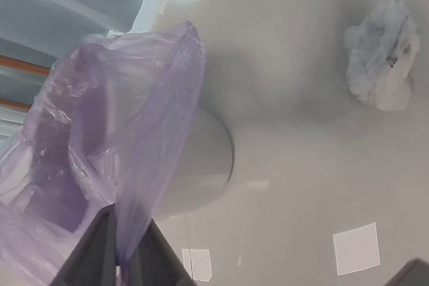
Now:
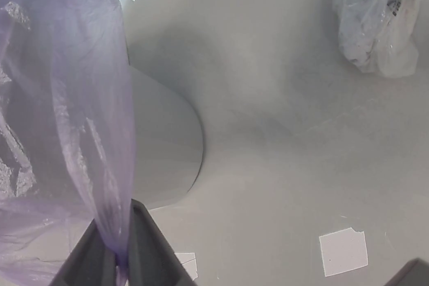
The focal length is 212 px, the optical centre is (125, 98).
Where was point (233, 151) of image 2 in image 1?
[257, 161]
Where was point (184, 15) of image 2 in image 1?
[212, 37]
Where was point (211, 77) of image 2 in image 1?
[238, 97]
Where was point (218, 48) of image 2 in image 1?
[245, 72]
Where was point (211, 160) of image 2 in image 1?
[238, 168]
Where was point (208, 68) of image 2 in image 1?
[236, 88]
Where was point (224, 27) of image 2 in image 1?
[250, 52]
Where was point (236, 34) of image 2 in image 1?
[260, 59]
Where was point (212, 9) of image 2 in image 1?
[238, 34]
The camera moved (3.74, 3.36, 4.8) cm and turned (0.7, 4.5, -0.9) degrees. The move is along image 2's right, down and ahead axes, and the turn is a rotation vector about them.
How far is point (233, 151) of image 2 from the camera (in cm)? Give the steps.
Same point in image 1: (257, 161)
Lens distortion: too large to triangulate
Depth ~ 23.0 cm
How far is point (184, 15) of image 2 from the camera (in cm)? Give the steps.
Same point in image 1: (212, 37)
Lens distortion: too large to triangulate
Depth ~ 34.8 cm
